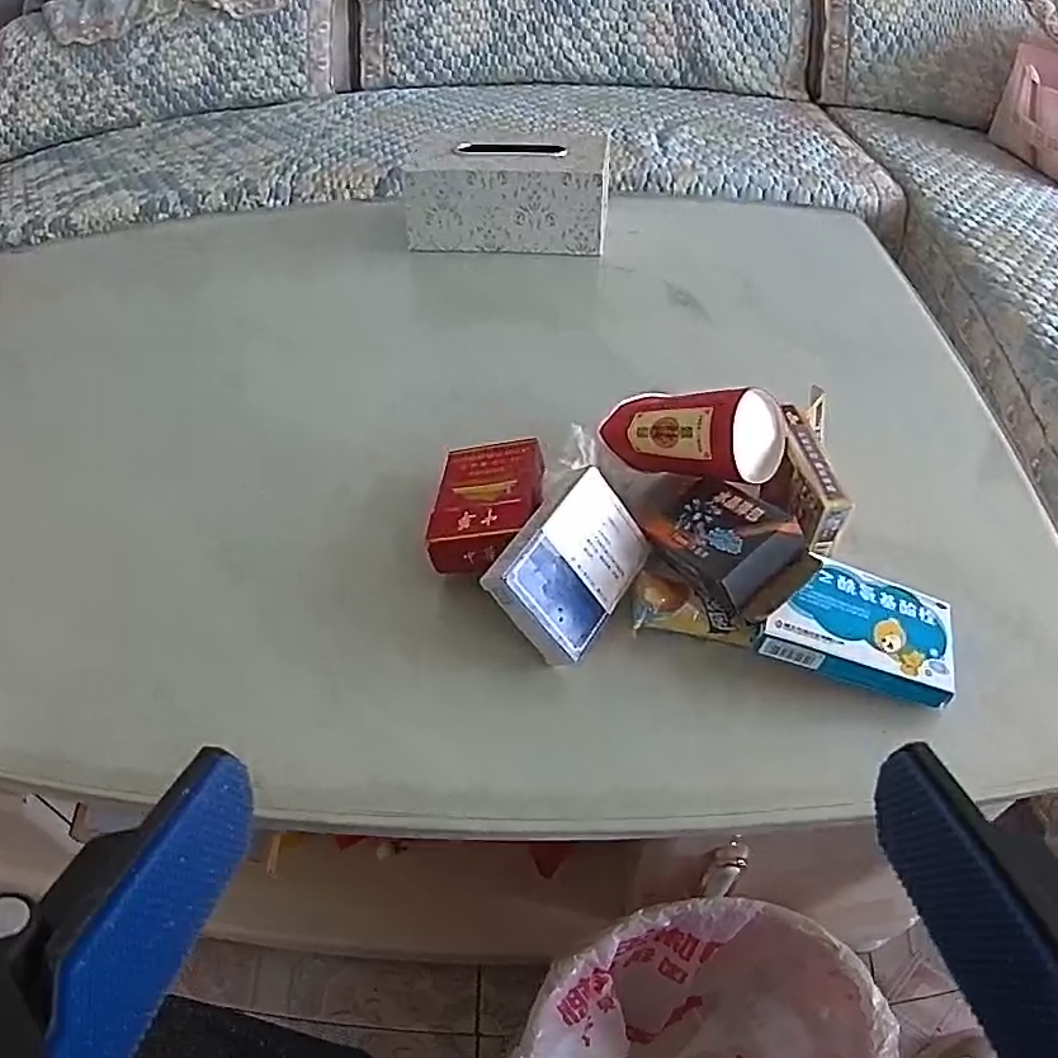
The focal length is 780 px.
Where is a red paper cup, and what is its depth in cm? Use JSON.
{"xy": [728, 430], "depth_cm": 38.6}
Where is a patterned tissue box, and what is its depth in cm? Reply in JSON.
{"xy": [530, 195], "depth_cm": 64.9}
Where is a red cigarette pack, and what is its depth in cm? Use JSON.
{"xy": [489, 494], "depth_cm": 41.2}
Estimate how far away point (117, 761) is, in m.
0.326
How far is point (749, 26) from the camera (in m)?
1.274
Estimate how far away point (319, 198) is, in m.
0.759
